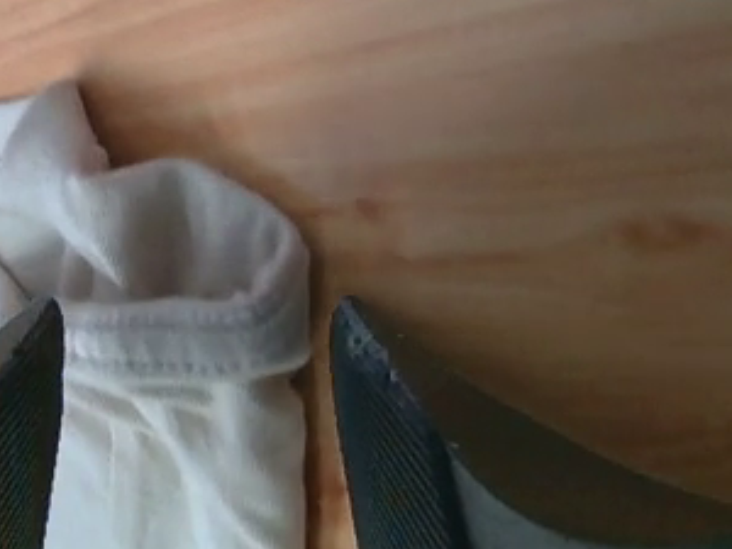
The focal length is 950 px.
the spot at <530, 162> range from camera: 12.4 cm
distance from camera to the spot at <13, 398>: 10.5 cm
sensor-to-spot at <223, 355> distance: 14.6 cm
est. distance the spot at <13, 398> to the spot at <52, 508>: 11.4 cm
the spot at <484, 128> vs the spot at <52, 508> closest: the spot at <484, 128>
